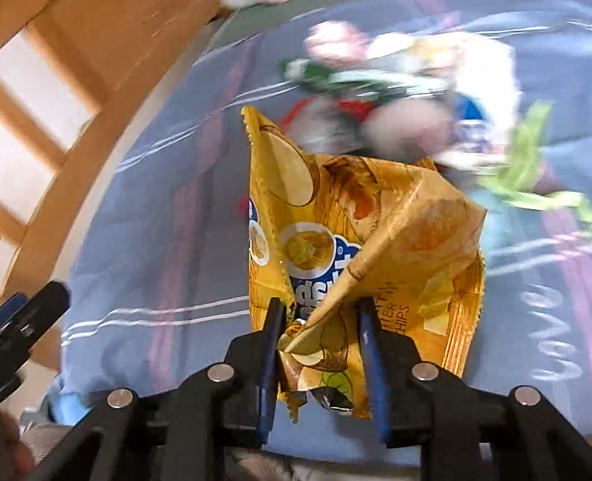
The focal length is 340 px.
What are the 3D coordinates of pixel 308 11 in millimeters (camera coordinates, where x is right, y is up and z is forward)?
(16, 469, 588)

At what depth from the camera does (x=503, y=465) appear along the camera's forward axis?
5.2 cm

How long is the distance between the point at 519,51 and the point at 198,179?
42.1 centimetres

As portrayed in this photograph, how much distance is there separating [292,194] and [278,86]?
15.13 inches

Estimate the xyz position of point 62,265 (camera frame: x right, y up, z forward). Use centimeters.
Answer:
(-36.8, -4.4, 44.3)

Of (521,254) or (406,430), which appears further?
(521,254)

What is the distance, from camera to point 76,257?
0.467m

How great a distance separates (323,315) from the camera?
10.0 centimetres

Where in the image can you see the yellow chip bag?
(357, 245)

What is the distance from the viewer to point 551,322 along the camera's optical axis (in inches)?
6.58

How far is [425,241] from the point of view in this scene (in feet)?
0.333

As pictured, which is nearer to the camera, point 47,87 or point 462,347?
point 462,347

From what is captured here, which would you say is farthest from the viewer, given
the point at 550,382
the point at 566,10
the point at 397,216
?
the point at 566,10

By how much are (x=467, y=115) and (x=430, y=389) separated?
21.1cm

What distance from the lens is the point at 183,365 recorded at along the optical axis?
27.7 centimetres

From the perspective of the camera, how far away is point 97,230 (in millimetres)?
471

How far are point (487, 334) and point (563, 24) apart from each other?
0.423 meters

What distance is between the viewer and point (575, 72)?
239 millimetres
